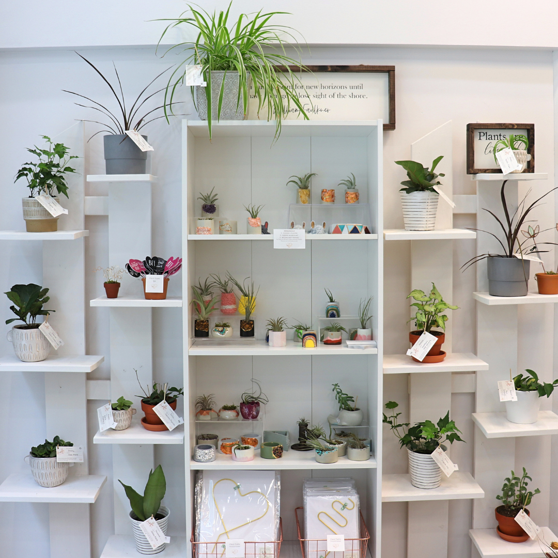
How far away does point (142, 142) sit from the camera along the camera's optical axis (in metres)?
2.06

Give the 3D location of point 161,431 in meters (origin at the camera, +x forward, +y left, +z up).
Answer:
(2.15, 0.48, -0.62)

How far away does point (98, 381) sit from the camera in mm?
2312

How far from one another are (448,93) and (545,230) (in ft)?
2.42

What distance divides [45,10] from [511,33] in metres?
1.95

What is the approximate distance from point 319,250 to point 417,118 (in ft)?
2.32

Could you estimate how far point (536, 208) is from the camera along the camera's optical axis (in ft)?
7.64

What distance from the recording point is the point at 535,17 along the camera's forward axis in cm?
222

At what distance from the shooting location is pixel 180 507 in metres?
2.35

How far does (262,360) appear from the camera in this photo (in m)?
2.32

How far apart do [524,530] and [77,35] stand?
281 centimetres

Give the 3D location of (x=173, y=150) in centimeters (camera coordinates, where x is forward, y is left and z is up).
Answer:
(227, 45, 55)

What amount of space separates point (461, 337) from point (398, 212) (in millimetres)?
627

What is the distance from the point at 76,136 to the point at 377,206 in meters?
1.30

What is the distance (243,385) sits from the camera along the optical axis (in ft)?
7.63

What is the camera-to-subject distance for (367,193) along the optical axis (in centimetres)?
224

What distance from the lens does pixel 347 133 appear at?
2.17m

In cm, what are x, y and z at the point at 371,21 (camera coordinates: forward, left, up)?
(219, -38, 107)
